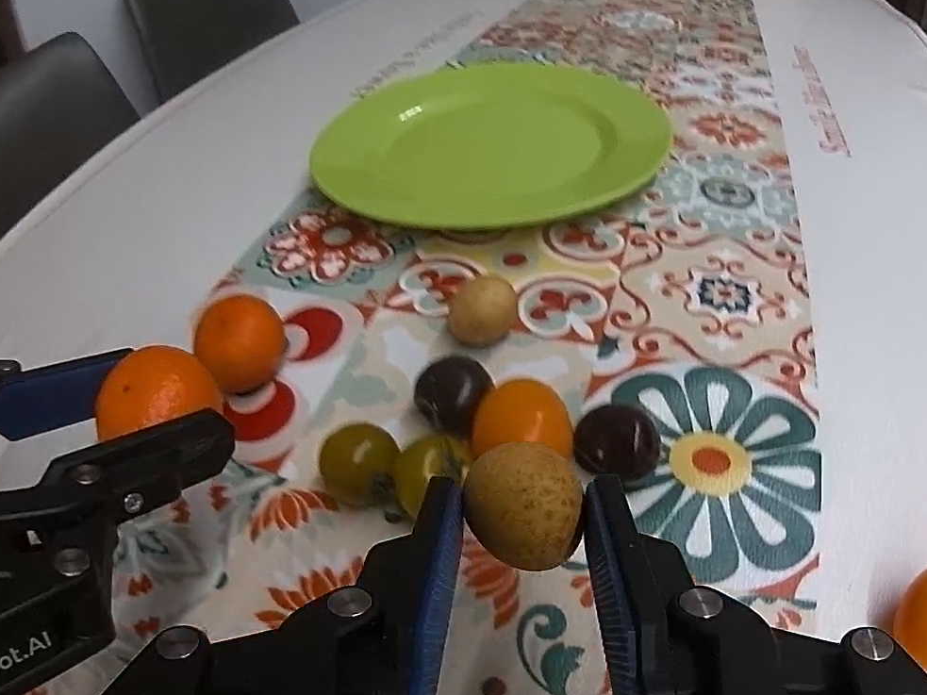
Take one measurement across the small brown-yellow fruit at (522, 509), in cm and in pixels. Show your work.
Physical size ~ 2.7 cm
Edge pixels: (522, 442), (522, 570)
Size in pixels = 570 - 442 = 128 px
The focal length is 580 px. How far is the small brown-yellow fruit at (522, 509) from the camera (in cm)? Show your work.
Depth = focal length * physical size / size in pixels = 580 * 2.7 / 128 = 12.2 cm
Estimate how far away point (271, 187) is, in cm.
34.6
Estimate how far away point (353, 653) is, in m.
0.072
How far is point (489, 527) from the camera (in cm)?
11.5
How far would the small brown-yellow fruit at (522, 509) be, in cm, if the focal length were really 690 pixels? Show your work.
Depth = focal length * physical size / size in pixels = 690 * 2.7 / 128 = 14.6 cm
